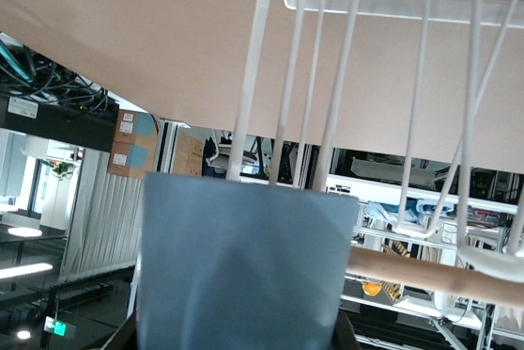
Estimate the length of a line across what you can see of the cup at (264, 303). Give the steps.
Physical span ≈ 6.7 cm
Opposite edges: (137, 296), (338, 308)
Apparent span = √((338 - 137)² + (308 - 296)²) = 201 px
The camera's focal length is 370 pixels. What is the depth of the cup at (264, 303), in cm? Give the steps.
Depth = focal length × physical span / apparent span = 370 × 6.7 / 201 = 12.3 cm
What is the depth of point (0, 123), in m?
0.70
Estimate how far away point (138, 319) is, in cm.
12.3
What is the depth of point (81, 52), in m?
0.49
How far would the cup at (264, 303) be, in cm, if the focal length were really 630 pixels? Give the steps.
Depth = focal length × physical span / apparent span = 630 × 6.7 / 201 = 21.0 cm
